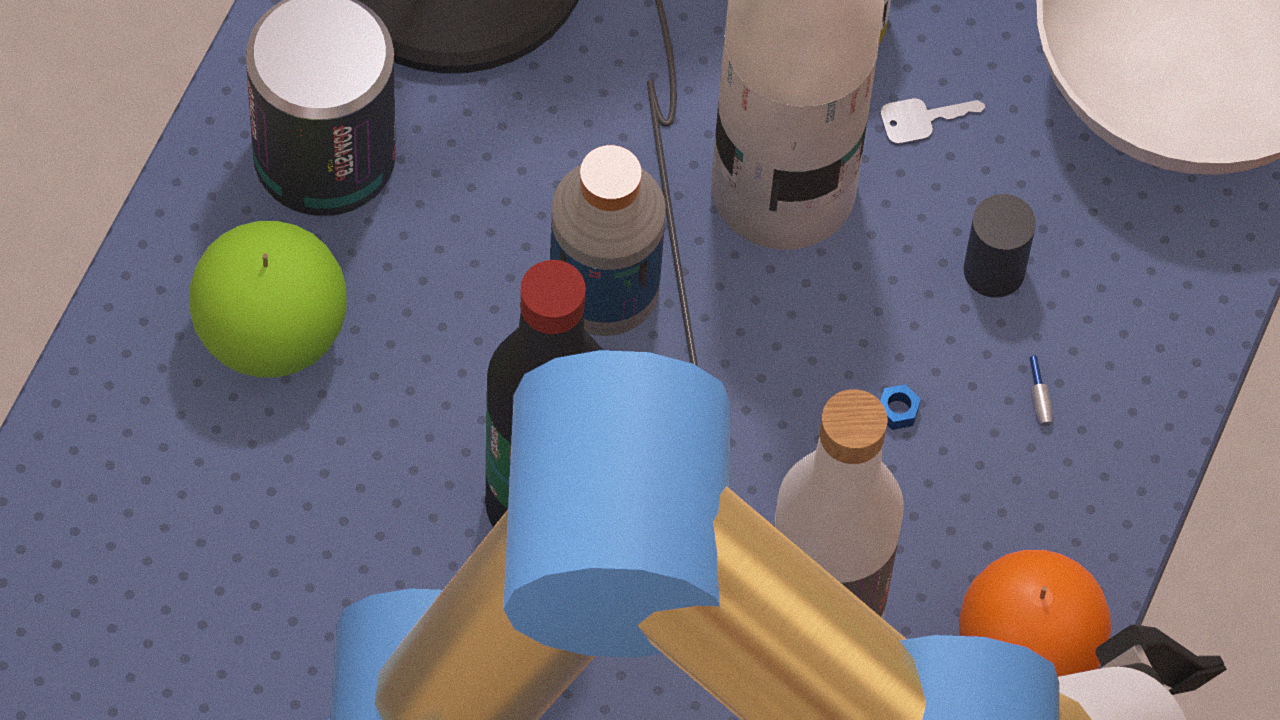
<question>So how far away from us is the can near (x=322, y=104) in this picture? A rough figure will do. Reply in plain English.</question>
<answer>Maybe 2.5 metres.</answer>
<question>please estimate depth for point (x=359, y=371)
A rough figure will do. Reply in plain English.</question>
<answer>The camera is 2.6 metres from point (x=359, y=371).</answer>
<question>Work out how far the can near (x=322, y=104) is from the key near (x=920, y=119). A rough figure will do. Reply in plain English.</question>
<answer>They're about 0.3 metres apart.</answer>
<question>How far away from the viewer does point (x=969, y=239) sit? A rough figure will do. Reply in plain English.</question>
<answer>That's 2.6 metres.</answer>
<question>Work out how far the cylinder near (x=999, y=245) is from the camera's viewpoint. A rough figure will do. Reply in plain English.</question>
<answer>2.5 metres.</answer>
